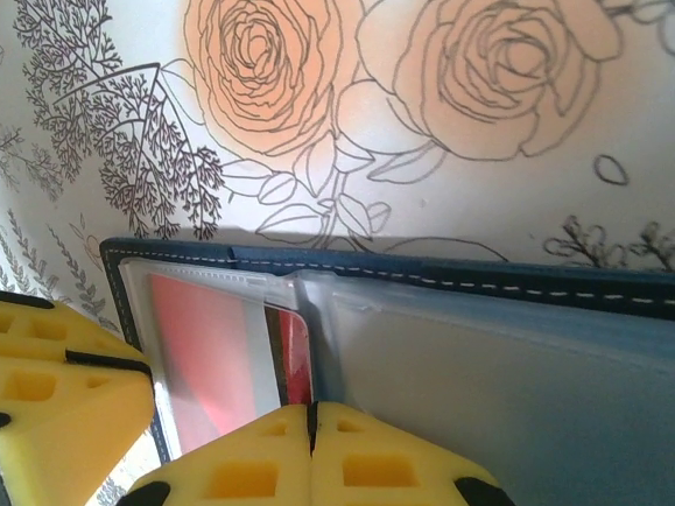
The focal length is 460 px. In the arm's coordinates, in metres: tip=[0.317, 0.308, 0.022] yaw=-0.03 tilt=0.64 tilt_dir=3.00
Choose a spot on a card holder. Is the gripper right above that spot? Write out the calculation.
Card holder: pixel (531, 370)
Where the gripper would land: (327, 411)
Offset right in the image ≈ 0.036 m
Offset up in the image ≈ 0.025 m
Image right, in the arm's axes = (cos(yaw), sin(yaw)) = (cos(-0.03), sin(-0.03)) = (1.000, -0.030)
Image up, in the arm's axes = (-sin(yaw), cos(yaw)) = (0.030, 1.000)
Move = offset right · image right + offset up · image up = 0.036 · (1.000, -0.030) + 0.025 · (0.030, 1.000) = (0.037, 0.024) m
New position = tip + move = (0.317, 0.308) + (0.037, 0.024) = (0.354, 0.332) m
Length of the move = √(0.037² + 0.024²) = 0.044 m
Lined up (within 0.02 m)? 0.044 ≥ 0.02, so no
